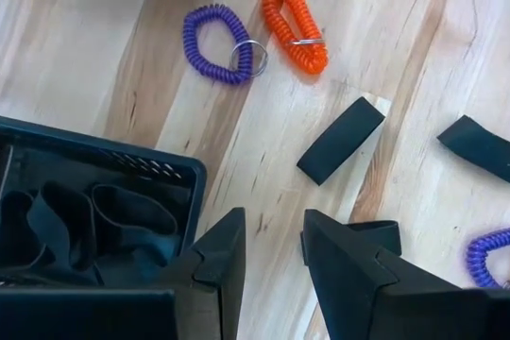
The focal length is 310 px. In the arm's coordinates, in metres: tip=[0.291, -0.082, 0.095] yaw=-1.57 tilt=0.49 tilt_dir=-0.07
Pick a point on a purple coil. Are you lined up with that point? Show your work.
Purple coil: pixel (203, 17)
Going straight down, the gripper lands at: (255, 221)
Gap right in the picture ≈ -0.034 m
Gap up in the picture ≈ 0.129 m
Picture right, in the arm's axes = (cos(yaw), sin(yaw)) = (cos(-1.57), sin(-1.57)) = (0.001, -1.000)
Picture up, in the arm's axes = (-sin(yaw), cos(yaw)) = (1.000, 0.001)
Move = gap right × picture right + gap up × picture up = -0.034 × (0.001, -1.000) + 0.129 × (1.000, 0.001) = (0.129, 0.034) m
Target = tip + move = (0.291, -0.082) + (0.129, 0.034) = (0.420, -0.048) m
Length of the move = √(0.129² + 0.034²) = 0.133 m
Lined up (within 0.02 m)? 0.133 ≥ 0.02, so no
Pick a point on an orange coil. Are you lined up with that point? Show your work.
Orange coil: pixel (309, 55)
Going straight down, the gripper lands at: (255, 221)
Gap right in the picture ≈ 0.031 m
Gap up in the picture ≈ 0.100 m
Picture right, in the arm's axes = (cos(yaw), sin(yaw)) = (cos(-1.57), sin(-1.57)) = (0.001, -1.000)
Picture up, in the arm's axes = (-sin(yaw), cos(yaw)) = (1.000, 0.001)
Move = gap right × picture right + gap up × picture up = 0.031 × (0.001, -1.000) + 0.100 × (1.000, 0.001) = (0.100, -0.031) m
Target = tip + move = (0.291, -0.082) + (0.100, -0.031) = (0.391, -0.113) m
Length of the move = √(0.100² + (-0.031)²) = 0.105 m
Lined up (within 0.02 m)? 0.105 ≥ 0.02, so no
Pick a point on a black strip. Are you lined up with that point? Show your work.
Black strip: pixel (505, 160)
Going straight down, the gripper lands at: (255, 221)
Gap right in the picture ≈ 0.140 m
Gap up in the picture ≈ 0.035 m
Picture right, in the arm's axes = (cos(yaw), sin(yaw)) = (cos(-1.57), sin(-1.57)) = (0.001, -1.000)
Picture up, in the arm's axes = (-sin(yaw), cos(yaw)) = (1.000, 0.001)
Move = gap right × picture right + gap up × picture up = 0.140 × (0.001, -1.000) + 0.035 × (1.000, 0.001) = (0.035, -0.140) m
Target = tip + move = (0.291, -0.082) + (0.035, -0.140) = (0.326, -0.222) m
Length of the move = √(0.035² + (-0.140)²) = 0.144 m
Lined up (within 0.02 m)? 0.144 ≥ 0.02, so no
